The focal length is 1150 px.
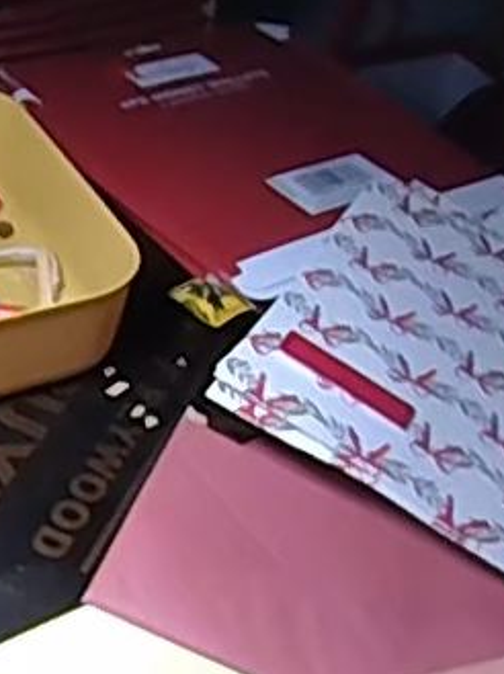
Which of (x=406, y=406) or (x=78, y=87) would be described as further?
(x=78, y=87)

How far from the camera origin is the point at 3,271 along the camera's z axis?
57.1 centimetres

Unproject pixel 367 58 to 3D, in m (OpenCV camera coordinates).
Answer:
(0.141, -0.340, 1.395)

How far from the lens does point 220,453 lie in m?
0.481

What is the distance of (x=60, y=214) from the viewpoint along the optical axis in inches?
22.43

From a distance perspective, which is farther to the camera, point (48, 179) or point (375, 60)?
point (375, 60)

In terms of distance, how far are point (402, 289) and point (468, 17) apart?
0.853 m

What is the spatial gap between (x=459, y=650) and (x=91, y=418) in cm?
18.2

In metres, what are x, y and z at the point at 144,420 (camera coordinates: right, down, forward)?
(-0.048, 0.037, 0.515)

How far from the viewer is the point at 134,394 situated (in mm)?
523

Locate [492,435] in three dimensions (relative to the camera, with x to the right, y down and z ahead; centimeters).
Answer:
(9.8, 4.0, 48.5)

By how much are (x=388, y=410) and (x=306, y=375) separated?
0.036 meters

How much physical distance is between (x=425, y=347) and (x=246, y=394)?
93 millimetres

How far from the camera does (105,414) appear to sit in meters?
0.513

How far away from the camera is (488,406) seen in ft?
1.627

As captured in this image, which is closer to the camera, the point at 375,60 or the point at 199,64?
the point at 199,64

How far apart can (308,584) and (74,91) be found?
0.342 m

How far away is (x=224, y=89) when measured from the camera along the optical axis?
70.9 centimetres

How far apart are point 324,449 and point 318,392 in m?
0.026

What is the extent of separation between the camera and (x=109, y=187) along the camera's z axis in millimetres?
605

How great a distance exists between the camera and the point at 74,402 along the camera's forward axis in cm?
51.7

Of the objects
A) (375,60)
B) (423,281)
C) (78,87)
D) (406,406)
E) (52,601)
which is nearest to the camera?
(52,601)

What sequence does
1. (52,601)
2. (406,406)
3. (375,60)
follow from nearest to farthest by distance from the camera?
(52,601) < (406,406) < (375,60)
